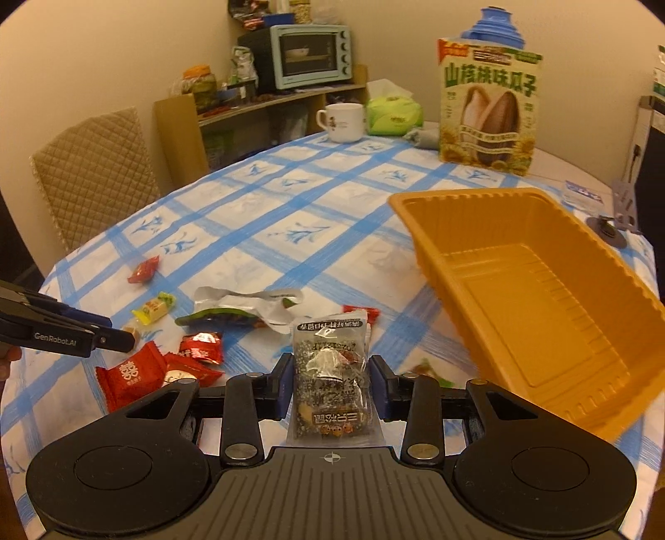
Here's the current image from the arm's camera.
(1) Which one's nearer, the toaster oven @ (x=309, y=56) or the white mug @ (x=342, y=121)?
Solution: The white mug, by the look of it.
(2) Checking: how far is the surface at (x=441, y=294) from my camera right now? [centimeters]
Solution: Close to 26.6 centimeters.
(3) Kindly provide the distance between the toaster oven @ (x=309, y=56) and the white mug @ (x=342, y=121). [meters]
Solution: About 0.848 meters, straight-line.
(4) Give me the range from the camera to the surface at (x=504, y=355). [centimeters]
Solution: It's about 15.6 centimeters away.
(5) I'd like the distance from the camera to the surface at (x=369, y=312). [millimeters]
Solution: It's roughly 259 millimeters from the lens.
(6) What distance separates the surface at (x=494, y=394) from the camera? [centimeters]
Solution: Its depth is about 7.8 centimeters.
